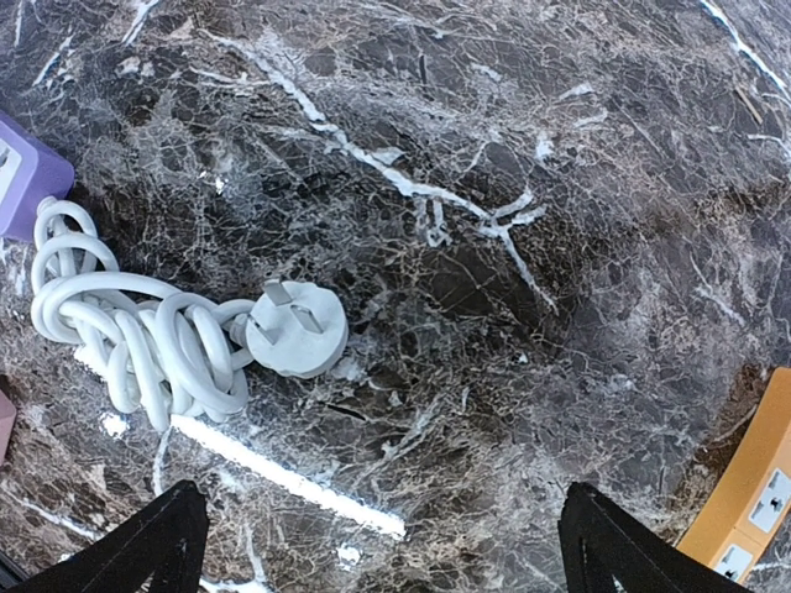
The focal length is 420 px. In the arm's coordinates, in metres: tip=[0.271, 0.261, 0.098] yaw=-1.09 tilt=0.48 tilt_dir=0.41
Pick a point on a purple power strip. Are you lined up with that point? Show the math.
Purple power strip: at (33, 173)
Going straight down, the gripper lands at: (378, 422)
Gap right in the picture ~ -0.166 m
Gap up in the picture ~ 0.115 m
Picture right, in the arm's axes = (cos(yaw), sin(yaw)) = (cos(-1.09), sin(-1.09)) = (0.462, -0.887)
Picture up, in the arm's axes = (-sin(yaw), cos(yaw)) = (0.887, 0.462)
Move = gap right * picture right + gap up * picture up = -0.166 * (0.462, -0.887) + 0.115 * (0.887, 0.462) = (0.025, 0.200) m
Goal = tip + move = (0.271, 0.261) + (0.025, 0.200) = (0.296, 0.461) m
Length of the move = sqrt(0.025**2 + 0.200**2) = 0.202 m
Lined up (within 0.02 m)? 0.202 >= 0.02, so no
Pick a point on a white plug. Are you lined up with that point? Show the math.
White plug: at (298, 328)
Going straight down, the gripper lands at: (378, 422)
Gap right in the picture ~ -0.027 m
Gap up in the picture ~ 0.044 m
Picture right, in the arm's axes = (cos(yaw), sin(yaw)) = (cos(-1.09), sin(-1.09)) = (0.462, -0.887)
Picture up, in the arm's axes = (-sin(yaw), cos(yaw)) = (0.887, 0.462)
Move = gap right * picture right + gap up * picture up = -0.027 * (0.462, -0.887) + 0.044 * (0.887, 0.462) = (0.027, 0.044) m
Goal = tip + move = (0.271, 0.261) + (0.027, 0.044) = (0.298, 0.305) m
Length of the move = sqrt(0.027**2 + 0.044**2) = 0.052 m
Lined up (within 0.02 m)? 0.052 >= 0.02, so no
